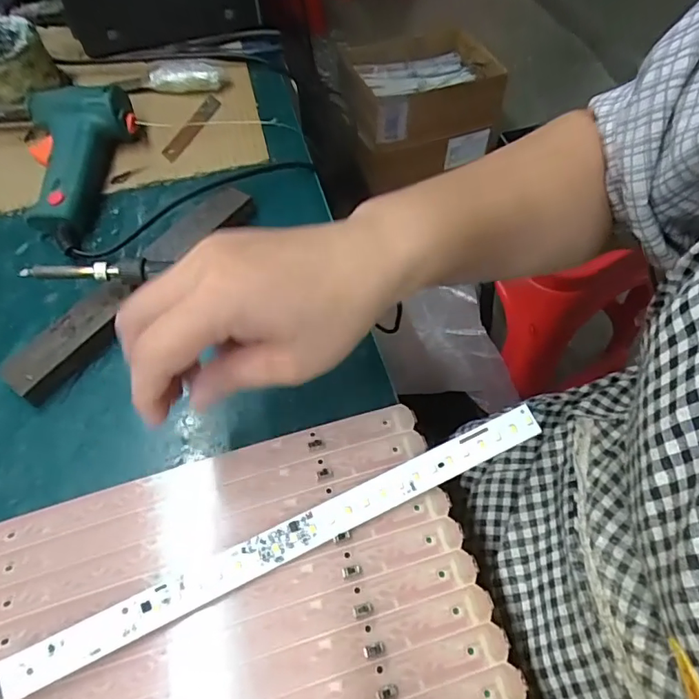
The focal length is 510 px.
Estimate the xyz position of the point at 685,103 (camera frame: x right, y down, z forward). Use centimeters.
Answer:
(15.9, -11.6, 24.0)

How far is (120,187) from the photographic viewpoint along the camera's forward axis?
43.7cm

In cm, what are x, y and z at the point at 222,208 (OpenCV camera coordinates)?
(-9.9, -11.0, 39.6)

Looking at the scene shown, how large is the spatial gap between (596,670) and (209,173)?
0.434 meters

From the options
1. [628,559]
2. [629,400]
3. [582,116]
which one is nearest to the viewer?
[628,559]

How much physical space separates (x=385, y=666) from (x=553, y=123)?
326 millimetres

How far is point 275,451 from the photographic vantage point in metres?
0.291

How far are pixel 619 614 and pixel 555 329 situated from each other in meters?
0.664

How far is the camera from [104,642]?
0.764ft

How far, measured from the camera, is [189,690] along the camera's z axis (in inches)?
9.10

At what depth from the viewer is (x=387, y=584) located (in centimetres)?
25.1

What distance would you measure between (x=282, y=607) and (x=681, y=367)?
0.683 ft

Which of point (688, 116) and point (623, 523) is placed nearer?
point (688, 116)

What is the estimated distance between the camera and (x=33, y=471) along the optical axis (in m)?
0.301

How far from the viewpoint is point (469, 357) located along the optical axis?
0.705m

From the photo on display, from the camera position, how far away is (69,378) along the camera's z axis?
0.338 metres

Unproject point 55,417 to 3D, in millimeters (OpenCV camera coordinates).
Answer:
(-186, 43, 323)

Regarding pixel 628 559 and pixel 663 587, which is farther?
pixel 628 559

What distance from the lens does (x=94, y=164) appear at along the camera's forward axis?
42.0 cm

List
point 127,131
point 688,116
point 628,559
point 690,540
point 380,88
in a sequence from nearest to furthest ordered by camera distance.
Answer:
point 690,540 → point 688,116 → point 628,559 → point 127,131 → point 380,88

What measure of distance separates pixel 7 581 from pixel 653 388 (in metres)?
0.327

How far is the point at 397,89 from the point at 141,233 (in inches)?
46.77
